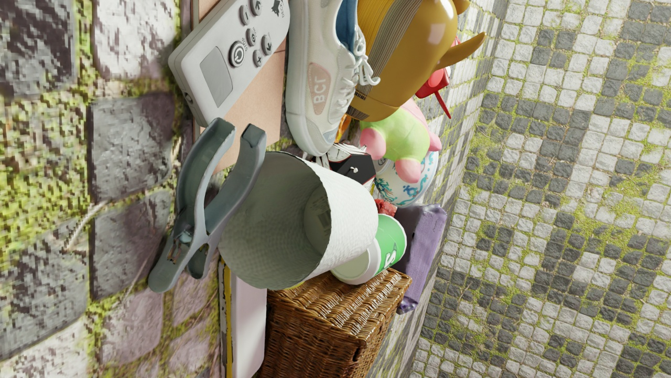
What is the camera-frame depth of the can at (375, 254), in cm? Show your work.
Edges: (399, 222), (346, 283)
Actual span across the line of sight ≈ 12.4 cm
Span in the image = √((399 − 346)² + (283 − 222)²) = 81 px
Focal length ≈ 480 px
Depth = focal length × actual span / span in the image = 480 × 12.4 / 81 = 73.5 cm
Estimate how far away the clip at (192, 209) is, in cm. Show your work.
Edges: (249, 124), (166, 291)
Actual span across the line of sight ≈ 15.9 cm
Span in the image = √((249 − 166)² + (291 − 124)²) = 186 px
Depth = focal length × actual span / span in the image = 480 × 15.9 / 186 = 41.0 cm
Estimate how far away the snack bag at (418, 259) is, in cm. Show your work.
Edges: (413, 204), (407, 312)
Actual span across the line of sight ≈ 19.6 cm
Span in the image = √((413 − 407)² + (312 − 204)²) = 108 px
Depth = focal length × actual span / span in the image = 480 × 19.6 / 108 = 87.1 cm
